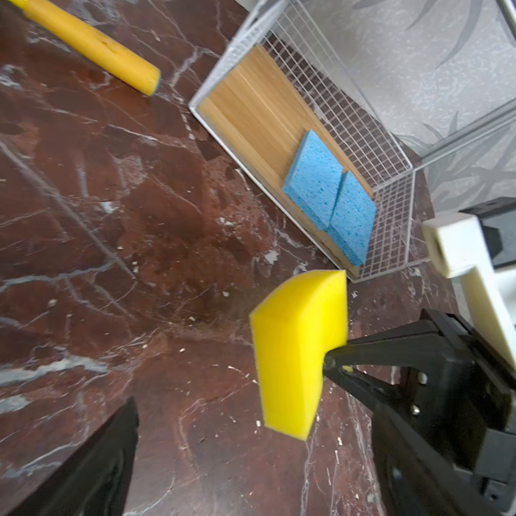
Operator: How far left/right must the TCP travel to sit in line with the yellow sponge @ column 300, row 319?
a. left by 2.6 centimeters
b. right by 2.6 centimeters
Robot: b
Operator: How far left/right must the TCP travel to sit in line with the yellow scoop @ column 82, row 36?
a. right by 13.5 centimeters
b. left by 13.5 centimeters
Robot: b
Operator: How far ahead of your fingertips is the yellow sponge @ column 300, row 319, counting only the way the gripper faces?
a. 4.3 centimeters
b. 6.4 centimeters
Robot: b
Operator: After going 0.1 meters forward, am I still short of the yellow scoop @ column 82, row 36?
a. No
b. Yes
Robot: b
